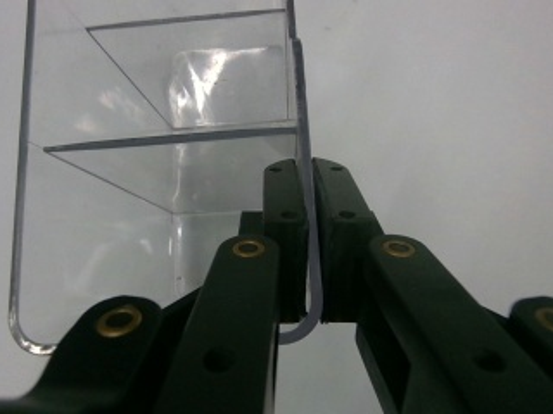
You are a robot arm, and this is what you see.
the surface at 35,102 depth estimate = 10.7 centimetres.
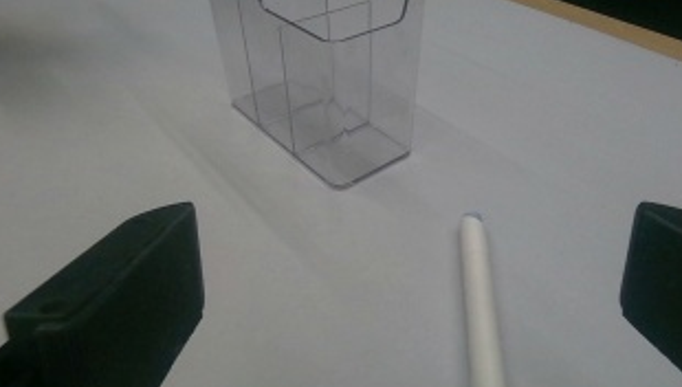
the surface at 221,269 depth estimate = 22.3 centimetres.
